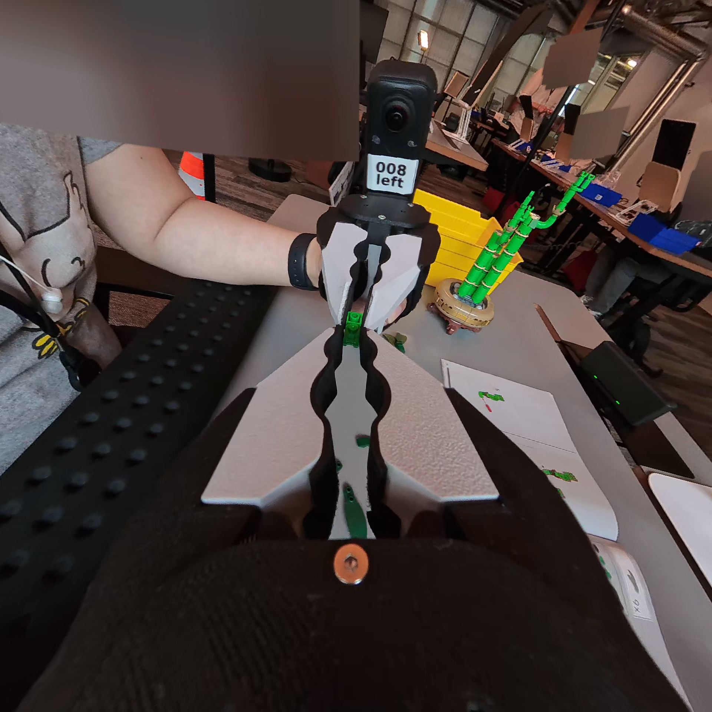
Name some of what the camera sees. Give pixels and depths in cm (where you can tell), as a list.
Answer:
- partly built bamboo model (497, 266): 41.9 cm
- grey table (512, 346): 50.8 cm
- yellow bin (452, 235)
- open instruction booklet (516, 435)

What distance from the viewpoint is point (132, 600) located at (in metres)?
0.05

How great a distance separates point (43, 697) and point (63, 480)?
0.690 ft

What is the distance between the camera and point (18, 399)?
23.2 cm

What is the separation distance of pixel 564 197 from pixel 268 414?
0.42 metres

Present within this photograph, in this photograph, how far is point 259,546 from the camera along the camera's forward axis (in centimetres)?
5.2

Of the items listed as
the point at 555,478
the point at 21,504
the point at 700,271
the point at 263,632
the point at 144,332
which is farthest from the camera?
the point at 700,271

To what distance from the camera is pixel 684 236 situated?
1676 millimetres

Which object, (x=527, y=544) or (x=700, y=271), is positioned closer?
(x=527, y=544)

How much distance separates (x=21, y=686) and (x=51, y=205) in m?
0.30

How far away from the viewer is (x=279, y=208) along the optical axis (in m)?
0.61

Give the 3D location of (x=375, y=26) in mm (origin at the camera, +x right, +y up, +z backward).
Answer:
(322, 5352, -4847)

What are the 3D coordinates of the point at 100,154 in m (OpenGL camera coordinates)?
(-0.239, 0.189, -0.280)

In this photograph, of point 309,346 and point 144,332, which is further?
point 144,332

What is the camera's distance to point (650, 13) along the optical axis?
4420mm

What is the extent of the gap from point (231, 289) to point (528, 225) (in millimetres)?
378

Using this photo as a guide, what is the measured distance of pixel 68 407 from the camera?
22.3cm

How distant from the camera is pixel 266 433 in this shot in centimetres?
8.0
